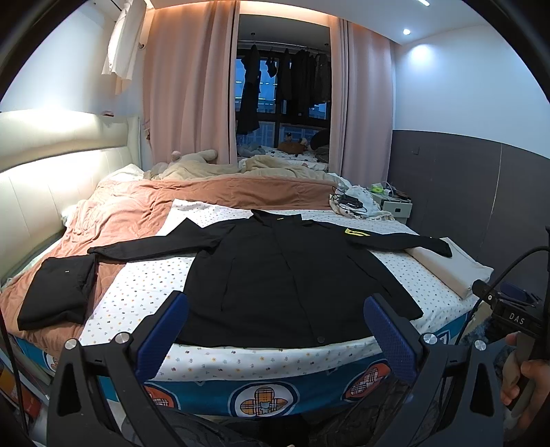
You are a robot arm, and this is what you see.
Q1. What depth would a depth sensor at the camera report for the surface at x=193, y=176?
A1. About 1217 mm.

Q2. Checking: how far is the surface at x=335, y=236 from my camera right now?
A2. About 716 mm.

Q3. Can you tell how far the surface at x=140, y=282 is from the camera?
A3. About 467 mm.

